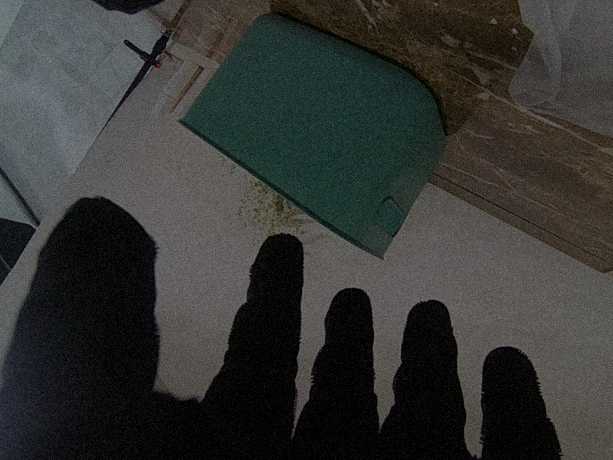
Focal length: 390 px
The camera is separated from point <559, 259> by 55.1 cm.
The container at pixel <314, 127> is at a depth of 33.9 cm.
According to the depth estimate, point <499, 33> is 22.7 cm from the camera.
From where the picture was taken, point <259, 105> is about 36.8 cm away.
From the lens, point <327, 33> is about 36.4 cm away.
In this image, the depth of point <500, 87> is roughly 27.4 cm.
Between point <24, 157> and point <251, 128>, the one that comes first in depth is point <251, 128>.
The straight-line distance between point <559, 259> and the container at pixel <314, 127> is 43.5 cm.
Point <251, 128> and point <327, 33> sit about 11.1 cm from each other.
